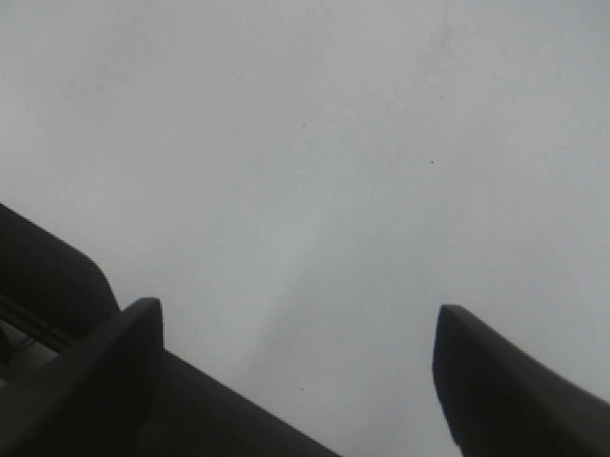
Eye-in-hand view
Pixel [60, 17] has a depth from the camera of 32 centimetres.
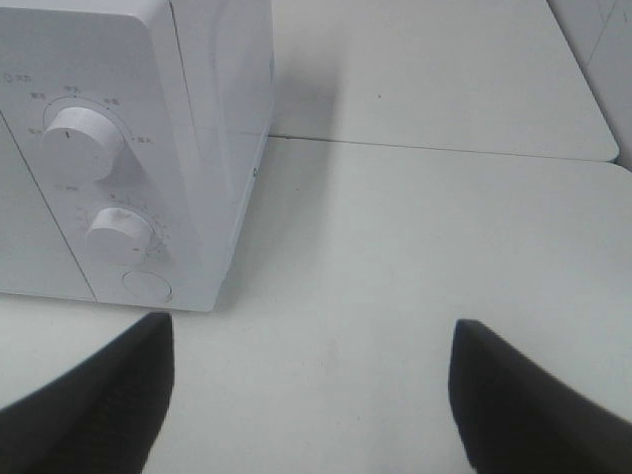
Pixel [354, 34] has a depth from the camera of 70 centimetres.
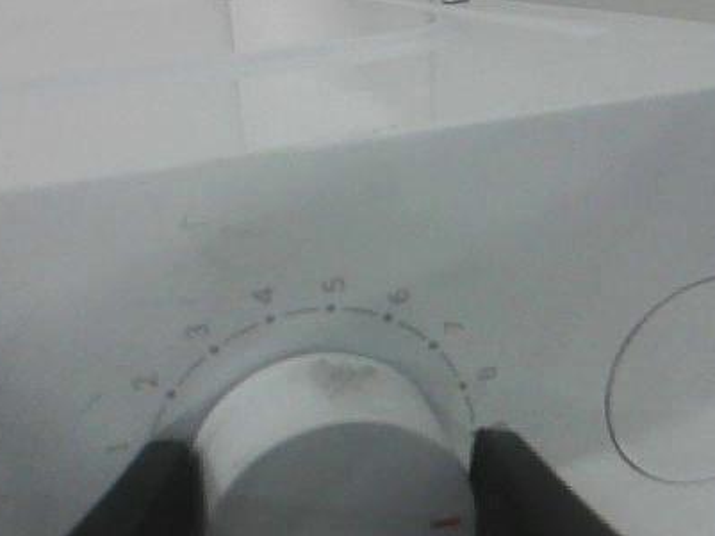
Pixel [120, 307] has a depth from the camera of 11 centimetres.
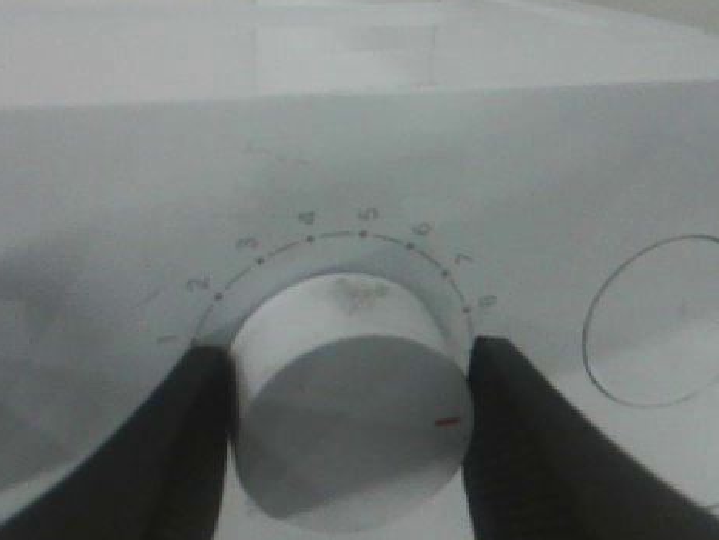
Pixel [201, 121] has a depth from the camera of 10 centimetres.
